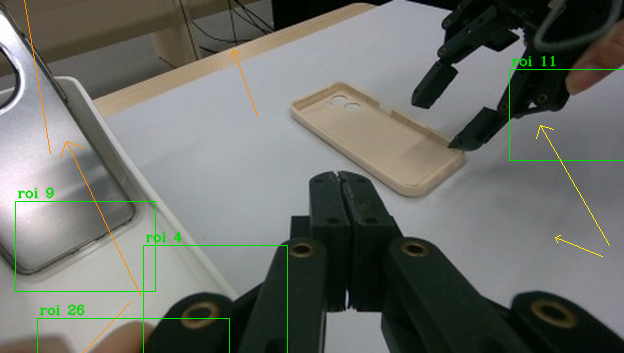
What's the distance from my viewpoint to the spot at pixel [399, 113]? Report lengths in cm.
33.2
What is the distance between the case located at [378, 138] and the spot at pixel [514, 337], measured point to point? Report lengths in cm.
27.5
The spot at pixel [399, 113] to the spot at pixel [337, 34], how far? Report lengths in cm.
23.8
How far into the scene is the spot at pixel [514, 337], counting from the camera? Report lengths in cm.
4.7
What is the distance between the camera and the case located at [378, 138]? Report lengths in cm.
31.4
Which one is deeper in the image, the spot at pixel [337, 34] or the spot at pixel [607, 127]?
spot at pixel [337, 34]
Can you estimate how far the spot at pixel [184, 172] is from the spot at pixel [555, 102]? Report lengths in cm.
28.5
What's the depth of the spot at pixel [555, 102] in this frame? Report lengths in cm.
19.7
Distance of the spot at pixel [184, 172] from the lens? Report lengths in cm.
28.8
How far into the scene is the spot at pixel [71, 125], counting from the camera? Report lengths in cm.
22.1
